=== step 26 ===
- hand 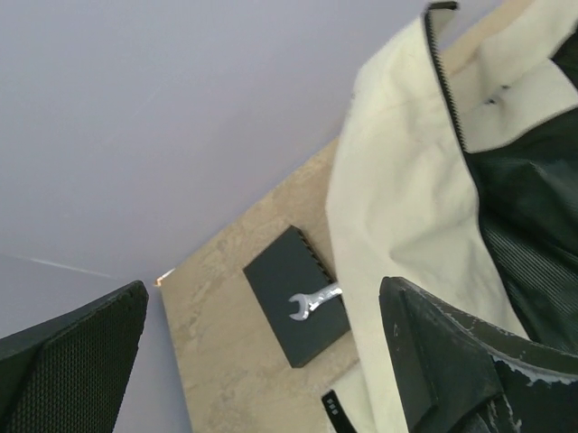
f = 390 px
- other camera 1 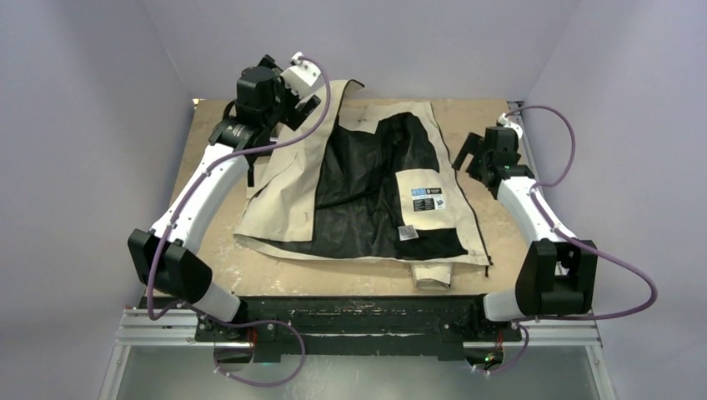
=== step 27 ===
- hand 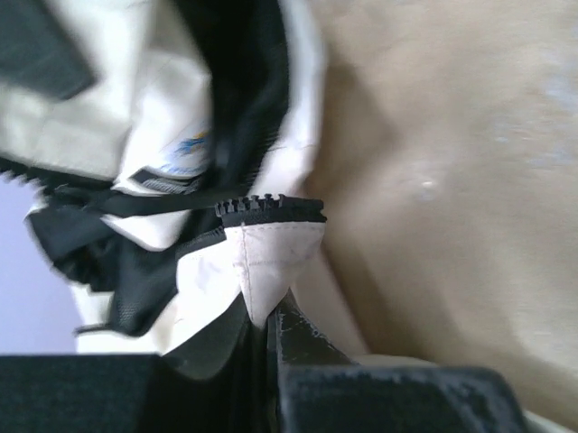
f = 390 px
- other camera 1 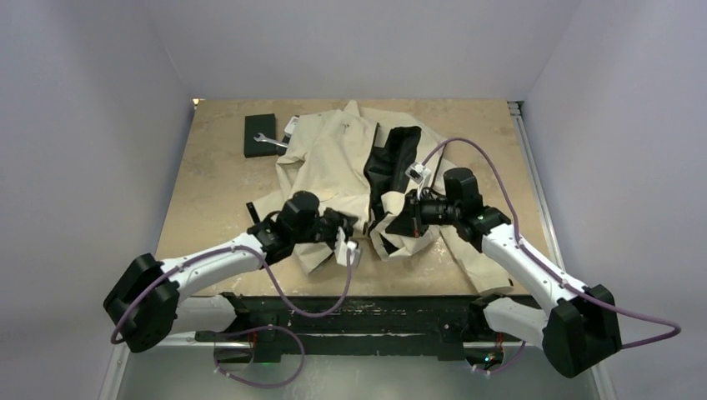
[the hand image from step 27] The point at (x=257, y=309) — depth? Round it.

about 11 centimetres

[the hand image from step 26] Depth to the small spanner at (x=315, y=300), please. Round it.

about 48 centimetres

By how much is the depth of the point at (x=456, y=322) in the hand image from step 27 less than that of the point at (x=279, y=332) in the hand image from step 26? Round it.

31 centimetres

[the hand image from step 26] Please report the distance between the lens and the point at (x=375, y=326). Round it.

about 37 centimetres

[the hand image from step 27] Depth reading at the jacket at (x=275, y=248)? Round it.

about 12 centimetres

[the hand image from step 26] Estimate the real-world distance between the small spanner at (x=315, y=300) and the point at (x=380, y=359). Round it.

about 13 centimetres

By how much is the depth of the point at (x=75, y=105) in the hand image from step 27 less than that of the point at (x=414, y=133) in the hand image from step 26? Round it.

22 centimetres

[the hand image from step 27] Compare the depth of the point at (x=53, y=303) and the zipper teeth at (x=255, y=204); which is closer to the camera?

the zipper teeth at (x=255, y=204)

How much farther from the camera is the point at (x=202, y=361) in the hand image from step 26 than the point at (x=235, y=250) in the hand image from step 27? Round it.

47 centimetres

